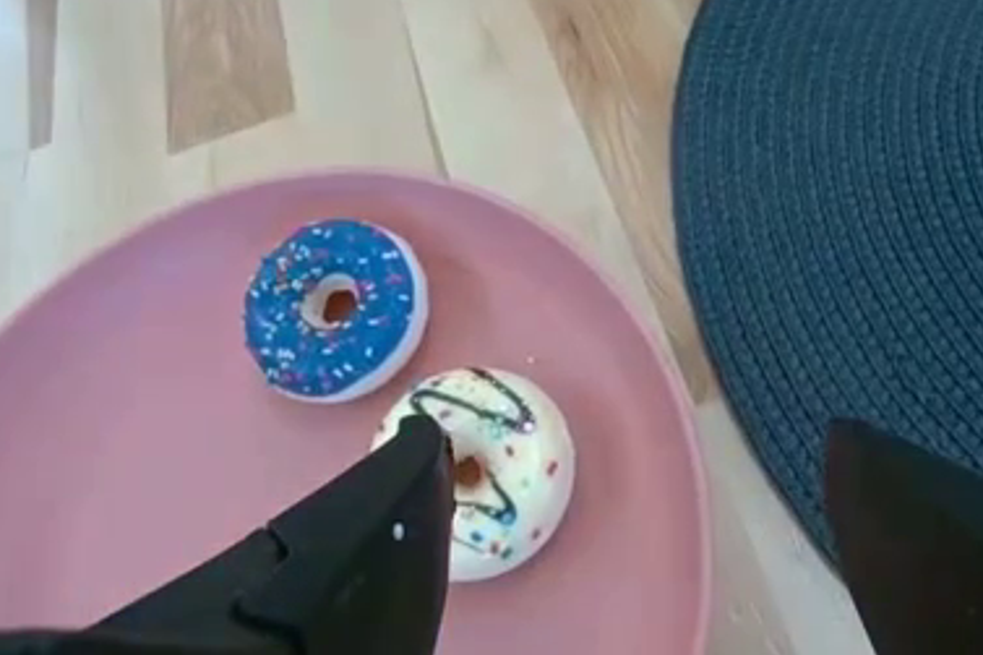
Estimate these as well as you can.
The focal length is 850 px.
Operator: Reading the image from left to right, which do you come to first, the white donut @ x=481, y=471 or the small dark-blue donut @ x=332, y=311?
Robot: the small dark-blue donut
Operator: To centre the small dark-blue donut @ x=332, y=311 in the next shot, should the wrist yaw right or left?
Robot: left
